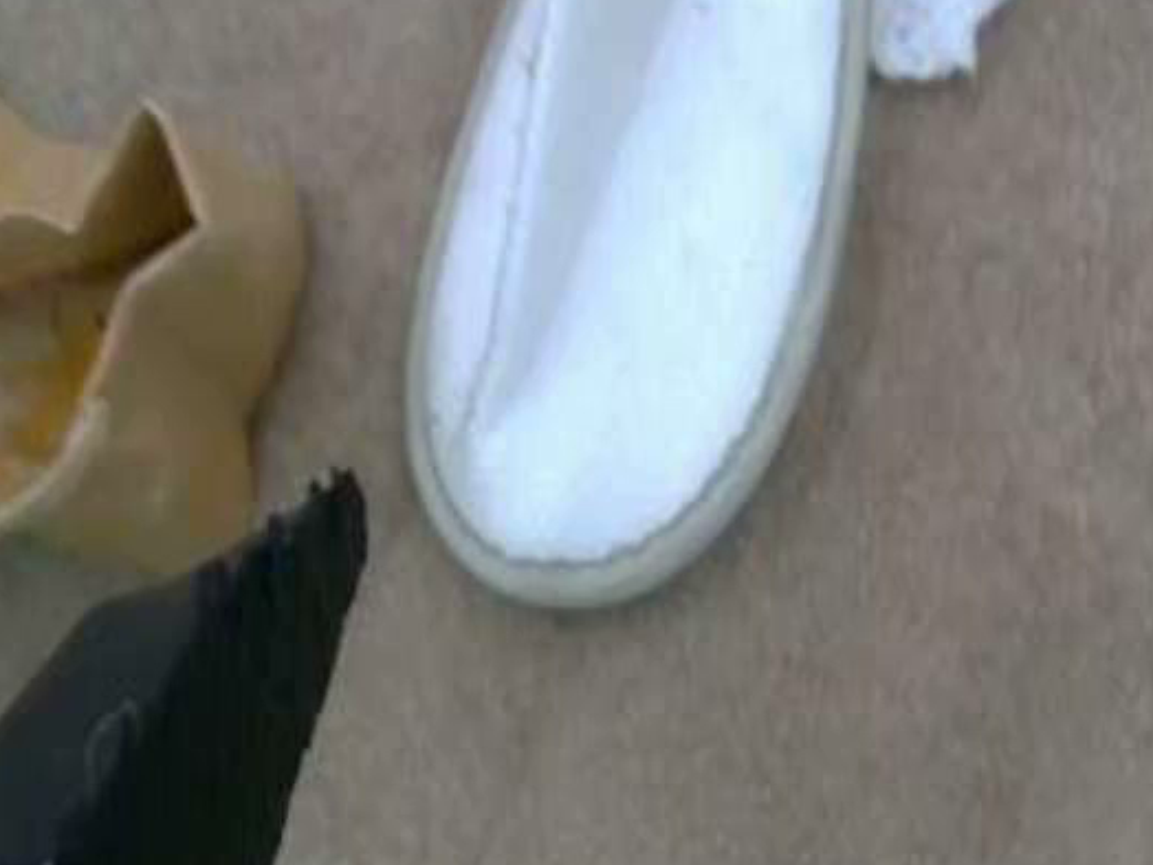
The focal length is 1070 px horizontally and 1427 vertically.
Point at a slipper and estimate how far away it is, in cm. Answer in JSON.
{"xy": [632, 263], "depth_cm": 25.9}
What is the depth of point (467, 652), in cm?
27.1
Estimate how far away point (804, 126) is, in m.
0.267
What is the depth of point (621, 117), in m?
0.263
